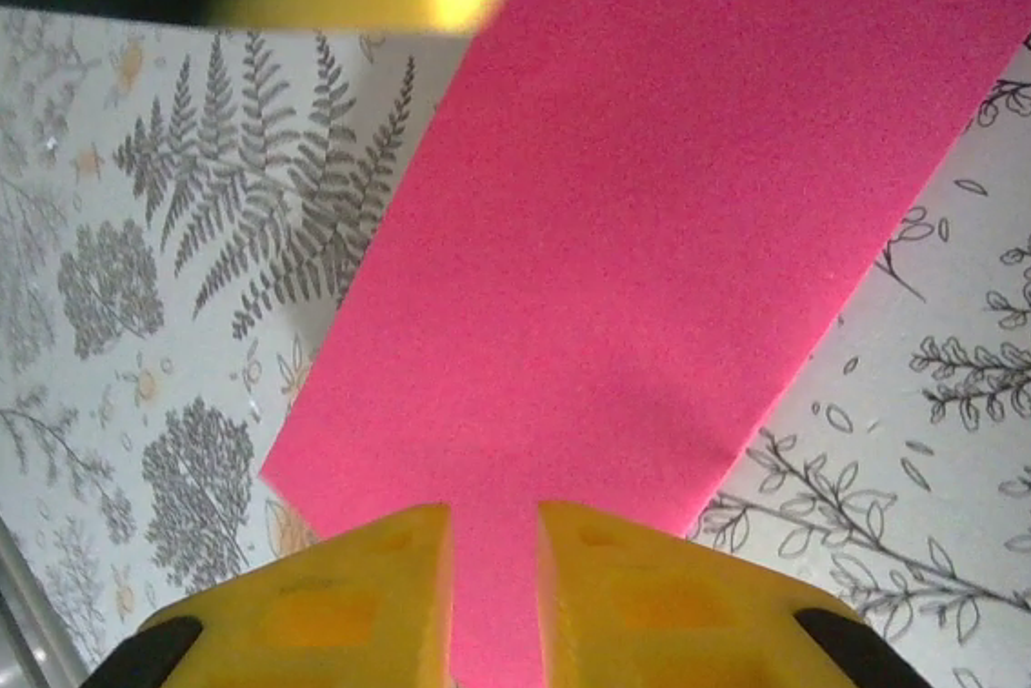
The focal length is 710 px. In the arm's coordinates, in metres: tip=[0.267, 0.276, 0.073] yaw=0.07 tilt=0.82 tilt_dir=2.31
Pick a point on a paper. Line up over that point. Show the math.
Paper: pixel (753, 31)
Spot straight below the gripper: (652, 483)
Error right in the image ≈ 0.028 m
Error up in the image ≈ 0.085 m
Image right, in the arm's axes = (cos(yaw), sin(yaw)) = (cos(0.07), sin(0.07)) = (0.998, 0.070)
Image up, in the arm's axes = (-sin(yaw), cos(yaw)) = (-0.070, 0.998)
Move = error right × image right + error up × image up = 0.028 × (0.998, 0.070) + 0.085 × (-0.070, 0.998) = (0.022, 0.087) m
Goal = tip + move = (0.267, 0.276) + (0.022, 0.087) = (0.289, 0.363) m
Distance to move = √(0.022² + 0.087²) = 0.090 m
Lined up before the move (within 0.02 m)? 0.090 ≥ 0.02, so no
